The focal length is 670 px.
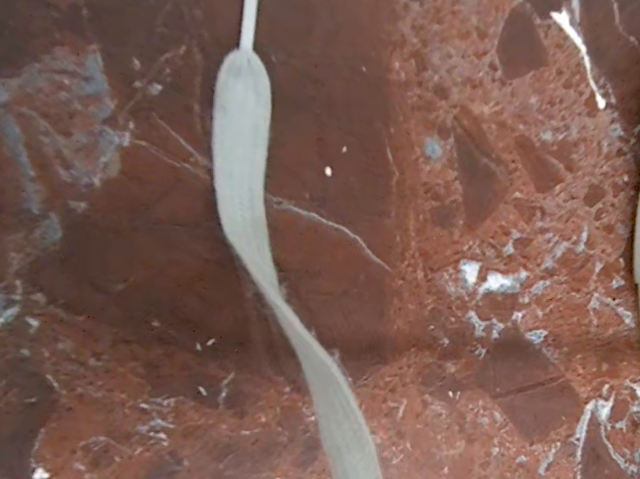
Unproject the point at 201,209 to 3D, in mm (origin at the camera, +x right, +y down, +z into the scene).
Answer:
(-25, -5, 161)

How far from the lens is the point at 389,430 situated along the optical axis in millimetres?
165

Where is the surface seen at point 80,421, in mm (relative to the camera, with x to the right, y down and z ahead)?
(-50, 38, 153)

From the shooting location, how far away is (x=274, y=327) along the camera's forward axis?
16.1 cm

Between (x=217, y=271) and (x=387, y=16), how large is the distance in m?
0.070

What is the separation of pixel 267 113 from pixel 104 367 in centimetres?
6.4

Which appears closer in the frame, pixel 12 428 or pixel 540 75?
pixel 12 428

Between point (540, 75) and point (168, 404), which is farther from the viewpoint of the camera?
point (540, 75)

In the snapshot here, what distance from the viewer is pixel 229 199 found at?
162mm

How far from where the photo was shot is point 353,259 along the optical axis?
166 mm

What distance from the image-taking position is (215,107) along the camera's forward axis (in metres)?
0.163

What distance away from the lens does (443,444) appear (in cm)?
16.7

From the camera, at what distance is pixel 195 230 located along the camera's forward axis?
0.525 ft

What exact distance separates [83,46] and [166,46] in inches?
0.63

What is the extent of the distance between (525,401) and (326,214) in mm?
70

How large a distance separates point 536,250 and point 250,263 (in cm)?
7.5

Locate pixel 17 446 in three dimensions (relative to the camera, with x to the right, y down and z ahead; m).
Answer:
(-0.061, 0.042, 0.150)

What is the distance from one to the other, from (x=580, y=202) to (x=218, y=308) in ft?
0.325

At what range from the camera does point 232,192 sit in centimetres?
16.2

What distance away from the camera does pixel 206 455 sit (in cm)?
15.7
